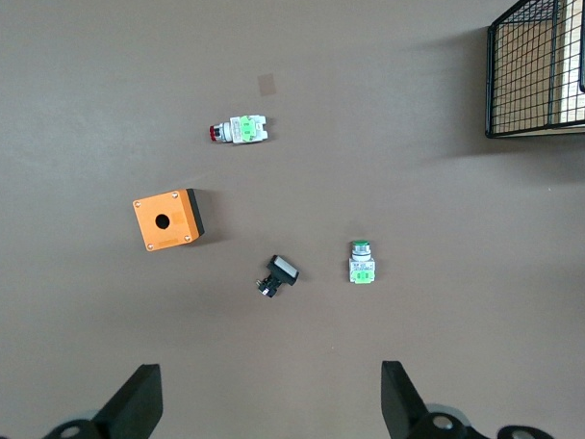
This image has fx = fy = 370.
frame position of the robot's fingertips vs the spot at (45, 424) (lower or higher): higher
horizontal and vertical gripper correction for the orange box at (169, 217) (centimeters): left 17.2 / up 4.6
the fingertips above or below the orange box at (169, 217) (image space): below
